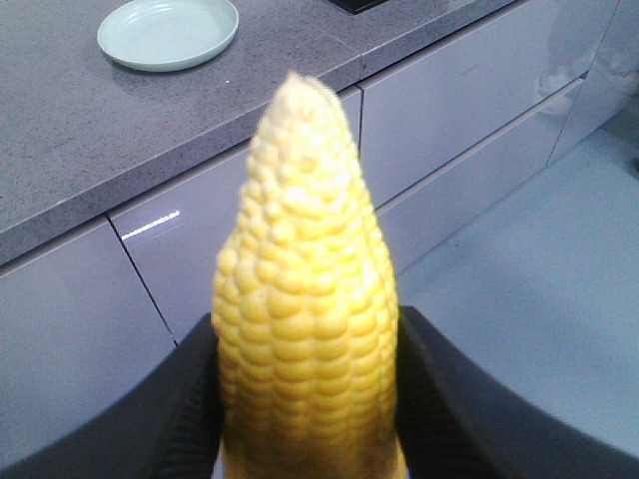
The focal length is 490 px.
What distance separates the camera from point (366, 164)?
0.89 metres

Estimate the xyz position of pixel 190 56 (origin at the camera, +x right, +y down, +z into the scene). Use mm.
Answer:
(-156, -213, 654)

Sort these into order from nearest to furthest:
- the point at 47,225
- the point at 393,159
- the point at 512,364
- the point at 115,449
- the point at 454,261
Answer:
the point at 115,449 → the point at 47,225 → the point at 393,159 → the point at 512,364 → the point at 454,261

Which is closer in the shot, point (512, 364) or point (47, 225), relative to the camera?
point (47, 225)

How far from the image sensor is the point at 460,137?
3.461 feet

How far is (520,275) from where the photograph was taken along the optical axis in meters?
1.40

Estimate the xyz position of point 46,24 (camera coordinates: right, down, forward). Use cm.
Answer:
(-40.5, -29.8, 76.8)

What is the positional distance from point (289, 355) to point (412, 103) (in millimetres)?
821

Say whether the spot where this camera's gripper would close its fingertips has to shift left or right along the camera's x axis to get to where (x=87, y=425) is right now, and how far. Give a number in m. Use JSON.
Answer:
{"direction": "left", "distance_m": 0.032}

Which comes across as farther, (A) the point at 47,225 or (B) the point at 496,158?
(B) the point at 496,158

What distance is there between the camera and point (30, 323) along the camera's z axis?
617 mm

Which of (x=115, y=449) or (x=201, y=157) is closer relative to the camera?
(x=115, y=449)

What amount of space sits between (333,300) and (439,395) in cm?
2.3

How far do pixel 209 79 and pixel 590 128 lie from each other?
1.39m

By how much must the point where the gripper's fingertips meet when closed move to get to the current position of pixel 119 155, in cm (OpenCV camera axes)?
(-21.8, -10.2, 44.9)

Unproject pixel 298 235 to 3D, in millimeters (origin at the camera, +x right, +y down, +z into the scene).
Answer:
(-2, 3, 83)

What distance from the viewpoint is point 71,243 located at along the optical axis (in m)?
0.57

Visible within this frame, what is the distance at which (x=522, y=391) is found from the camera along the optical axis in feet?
3.92

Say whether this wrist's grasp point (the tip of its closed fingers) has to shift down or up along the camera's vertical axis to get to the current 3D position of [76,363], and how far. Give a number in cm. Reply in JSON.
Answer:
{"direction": "down", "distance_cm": 17.8}

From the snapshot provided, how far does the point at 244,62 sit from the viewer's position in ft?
2.25

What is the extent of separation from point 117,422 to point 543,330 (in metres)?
1.40

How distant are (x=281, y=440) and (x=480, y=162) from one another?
119.3 cm

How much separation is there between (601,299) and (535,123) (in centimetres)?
51.6

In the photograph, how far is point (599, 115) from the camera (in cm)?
156.0

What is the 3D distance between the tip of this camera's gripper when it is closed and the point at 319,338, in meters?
0.04

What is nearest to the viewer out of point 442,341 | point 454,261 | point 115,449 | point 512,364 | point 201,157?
point 115,449

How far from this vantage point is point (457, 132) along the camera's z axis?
1032 millimetres
